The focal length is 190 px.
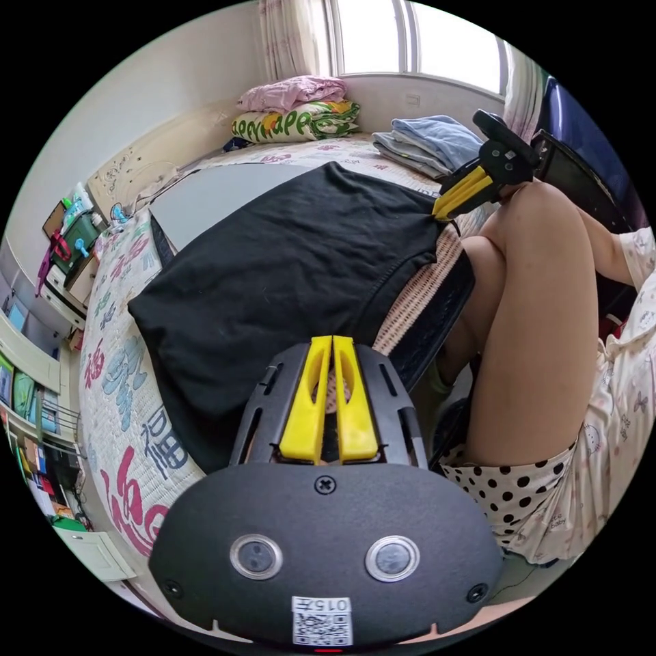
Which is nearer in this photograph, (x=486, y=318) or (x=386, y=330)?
(x=386, y=330)

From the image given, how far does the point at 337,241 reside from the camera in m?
0.276

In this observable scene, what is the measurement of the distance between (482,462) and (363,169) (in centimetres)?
79.3

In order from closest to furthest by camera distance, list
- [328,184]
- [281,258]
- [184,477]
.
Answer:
[184,477] → [281,258] → [328,184]

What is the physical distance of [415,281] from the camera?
0.836 ft

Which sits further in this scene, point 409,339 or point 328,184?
point 328,184

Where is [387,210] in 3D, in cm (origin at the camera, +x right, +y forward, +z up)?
(10.5, 30.6, 23.0)

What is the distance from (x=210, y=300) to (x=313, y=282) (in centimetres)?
16.1

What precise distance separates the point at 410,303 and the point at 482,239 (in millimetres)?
239

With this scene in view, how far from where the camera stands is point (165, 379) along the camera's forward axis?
0.643ft

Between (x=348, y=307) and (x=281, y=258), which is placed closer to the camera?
(x=348, y=307)

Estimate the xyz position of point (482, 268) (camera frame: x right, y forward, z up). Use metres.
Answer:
(0.271, 0.266, 0.118)

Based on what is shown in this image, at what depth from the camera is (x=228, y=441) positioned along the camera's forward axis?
7.14 inches

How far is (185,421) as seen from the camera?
178 mm

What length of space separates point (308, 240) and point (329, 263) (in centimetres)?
6.6

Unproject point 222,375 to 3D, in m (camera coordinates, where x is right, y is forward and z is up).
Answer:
(-0.128, 0.202, -0.049)

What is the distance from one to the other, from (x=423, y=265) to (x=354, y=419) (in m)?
0.263

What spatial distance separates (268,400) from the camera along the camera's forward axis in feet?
0.253

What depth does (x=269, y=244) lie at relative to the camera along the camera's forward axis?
0.960ft

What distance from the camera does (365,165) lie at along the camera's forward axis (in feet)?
1.653

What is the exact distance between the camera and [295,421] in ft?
0.230

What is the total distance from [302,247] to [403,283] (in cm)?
16.2

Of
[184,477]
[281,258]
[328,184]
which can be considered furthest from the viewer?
[328,184]
